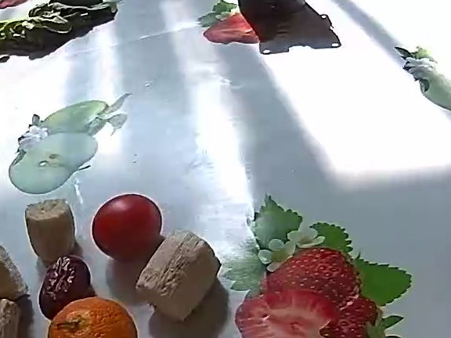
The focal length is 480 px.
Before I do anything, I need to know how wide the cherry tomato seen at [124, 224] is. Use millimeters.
31
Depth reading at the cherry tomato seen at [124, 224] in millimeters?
210
